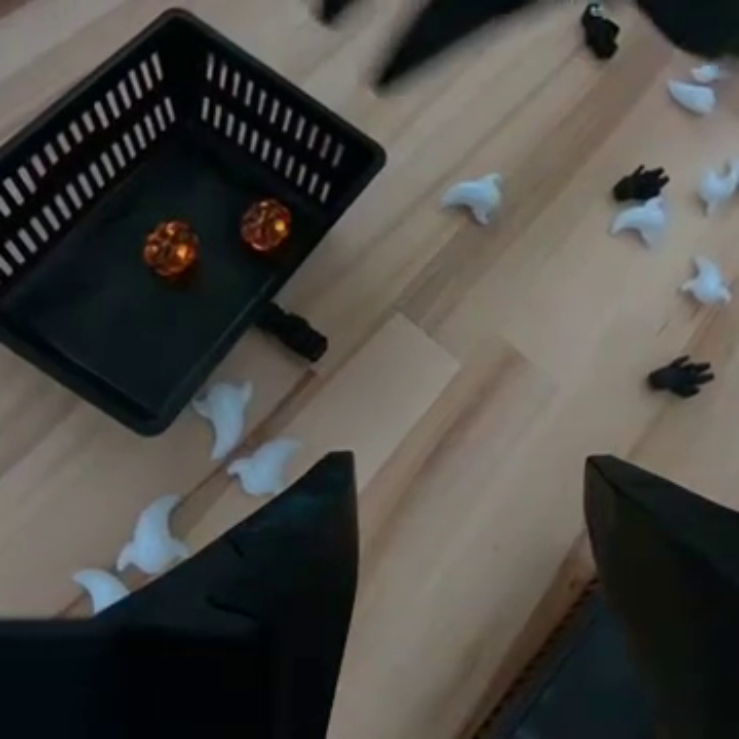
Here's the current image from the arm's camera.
tool tip to the black basket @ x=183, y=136 along axis: 24.4 cm
tool tip to the orange rounded decoration @ x=265, y=224 along axis: 22.0 cm
tool tip to the white ghost @ x=150, y=551 along axis: 12.5 cm
